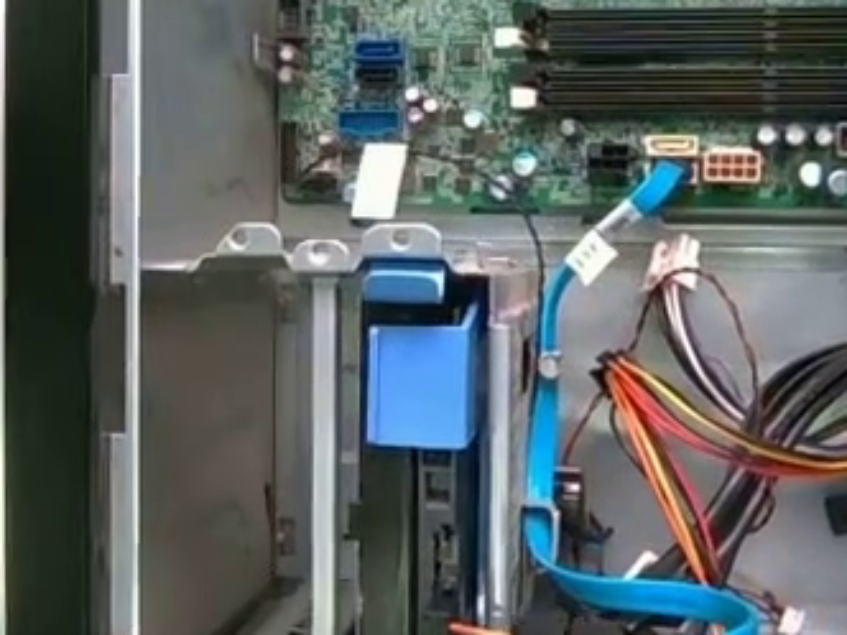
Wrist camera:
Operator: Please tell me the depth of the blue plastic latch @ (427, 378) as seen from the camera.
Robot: Roughly 21.6 centimetres.
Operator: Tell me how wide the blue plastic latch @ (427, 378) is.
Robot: Around 2.4 centimetres, I'd say.
